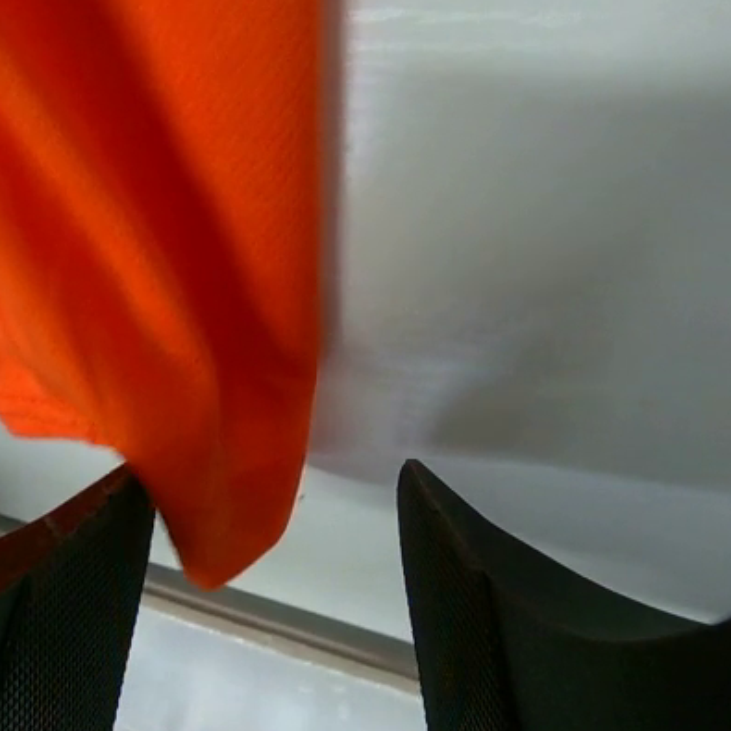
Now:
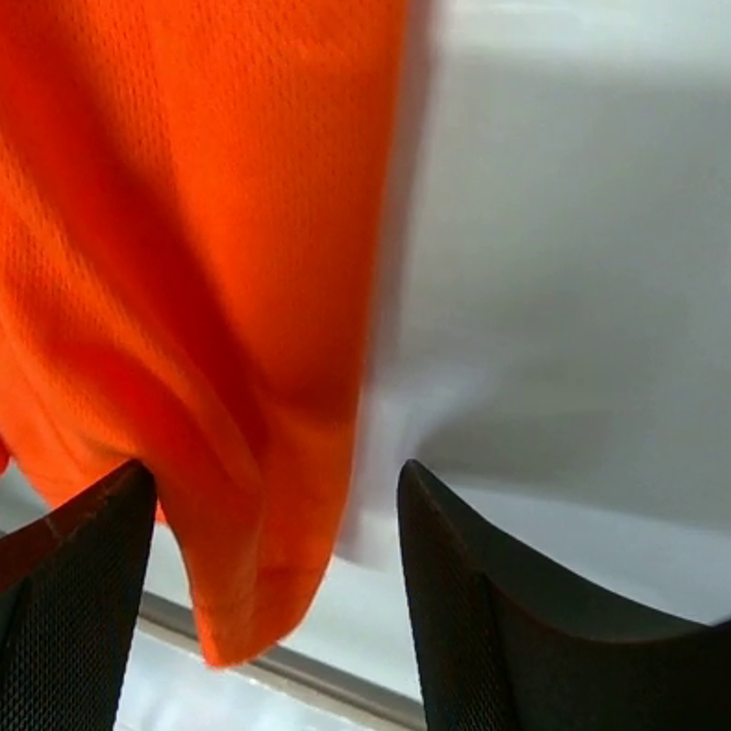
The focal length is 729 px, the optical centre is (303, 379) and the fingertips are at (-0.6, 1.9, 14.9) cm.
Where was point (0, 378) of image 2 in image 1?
out of view
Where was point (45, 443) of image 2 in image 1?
[0, 349]
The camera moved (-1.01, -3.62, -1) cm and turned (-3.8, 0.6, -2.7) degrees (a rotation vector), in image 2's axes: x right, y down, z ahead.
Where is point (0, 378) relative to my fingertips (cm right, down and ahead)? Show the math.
Match in image 1: out of view, so can't triangulate
Depth ≈ 15.8 cm
Right of the camera = (x - centre x) · depth / focal length = (0 - 303) · 15.8 / 729 = -6.6 cm
Down from the camera = (y - centre y) · depth / focal length = (378 - 379) · 15.8 / 729 = 0.0 cm
Offset = (right, down, depth) - fingertips = (-6.6, 0.0, 15.8) - (-0.6, 1.9, 14.9) = (-6.0, -1.9, 0.9) cm
Between the fingers? no
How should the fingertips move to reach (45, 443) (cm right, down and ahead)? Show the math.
Match in image 1: (0, 349)
Lens distortion: small
With the camera's turn undone = (0, 349) rotated by (3.8, -0.6, 2.7) degrees = (-8, 286)
Parallax in y = 286 - 443 = -157 px
Pixels from centre = 286 - 379 = -93 px
Depth = (focal length · move down - pixels from centre · move ahead) / parallax = (729 · (-3.62) - (-93) · (-1)) / (-157) = (-2638.98 - 93) / (-157) = -2731.98 / (-157) = 17.4 cm
Right of the camera = (x - centre x) · depth / focal length = (45 - 303) · 17.4 / 729 = -6.2 cm
Down from the camera = (y - centre y) · depth / focal length = (443 - 379) · 17.4 / 729 = 1.5 cm
Offset = (right, down, depth) - fingertips = (-6.2, 1.5, 17.4) - (-0.6, 1.9, 14.9) = (-5.6, -0.4, 2.5) cm
Between the fingers? no
